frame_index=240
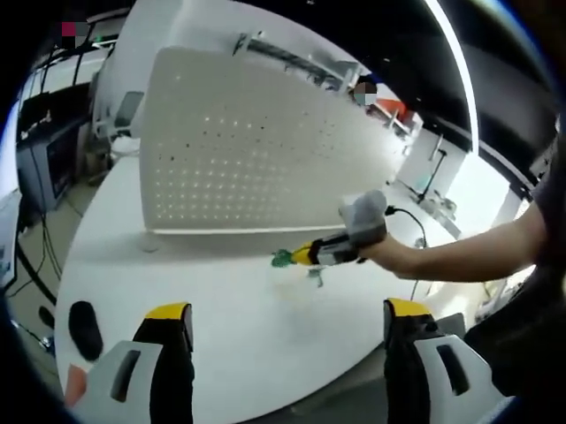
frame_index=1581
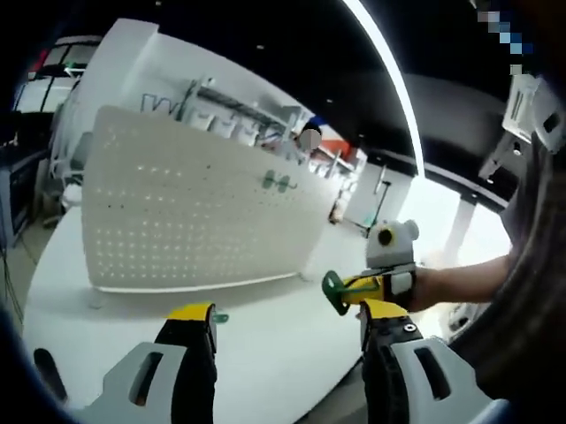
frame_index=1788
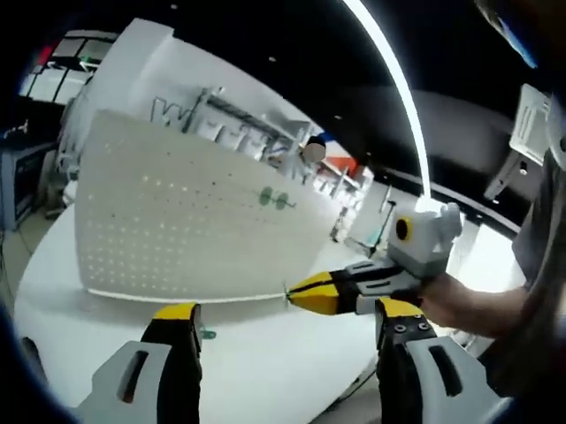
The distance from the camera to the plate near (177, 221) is 0.316 metres.
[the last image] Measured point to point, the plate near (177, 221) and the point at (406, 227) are 0.361 metres apart.
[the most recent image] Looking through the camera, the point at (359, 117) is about 2.719 metres away.
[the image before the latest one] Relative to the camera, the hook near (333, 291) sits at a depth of 0.143 metres.
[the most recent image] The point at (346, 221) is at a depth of 4.878 metres.
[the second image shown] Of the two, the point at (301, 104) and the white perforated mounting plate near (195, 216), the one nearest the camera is the white perforated mounting plate near (195, 216).
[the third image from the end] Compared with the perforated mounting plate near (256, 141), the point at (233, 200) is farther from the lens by 0.059 metres.
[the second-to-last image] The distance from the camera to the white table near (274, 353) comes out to 0.318 metres.
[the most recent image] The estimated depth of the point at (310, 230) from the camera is 0.581 metres.
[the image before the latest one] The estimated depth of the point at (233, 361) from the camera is 0.264 metres.
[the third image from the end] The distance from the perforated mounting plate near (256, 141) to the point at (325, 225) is 0.374 metres.
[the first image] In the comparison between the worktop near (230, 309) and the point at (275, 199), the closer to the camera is the worktop near (230, 309).
